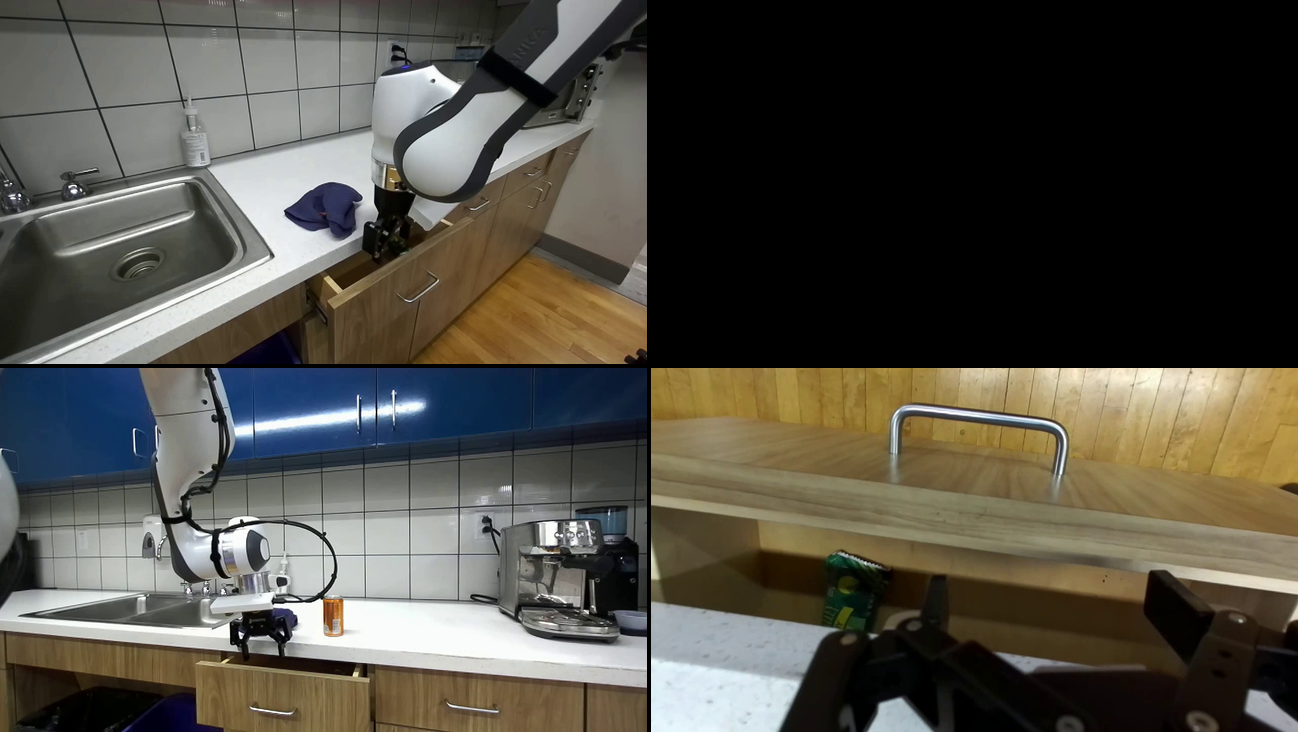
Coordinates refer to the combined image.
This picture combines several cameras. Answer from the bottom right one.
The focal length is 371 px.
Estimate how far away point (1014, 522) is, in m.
0.159
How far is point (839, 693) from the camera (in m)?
0.088
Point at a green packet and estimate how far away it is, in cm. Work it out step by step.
Location: (851, 593)
Edges: (827, 586), (880, 597)
Span in the image = √((880 − 827)² + (597 − 586)²) = 54 px
Physical span ≈ 4.1 cm
Distance from the camera = focal length × physical span / span in the image = 371 × 4.1 / 54 = 28.2 cm
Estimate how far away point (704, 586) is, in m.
0.237
